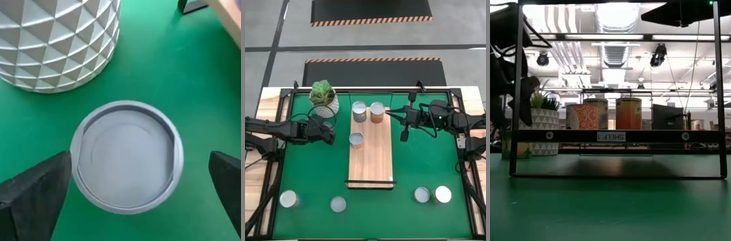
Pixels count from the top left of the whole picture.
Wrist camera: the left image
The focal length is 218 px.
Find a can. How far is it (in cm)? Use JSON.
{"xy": [128, 156], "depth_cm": 12.2}
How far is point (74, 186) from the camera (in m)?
0.17
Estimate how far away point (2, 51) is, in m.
0.13
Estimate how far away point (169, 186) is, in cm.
11.4
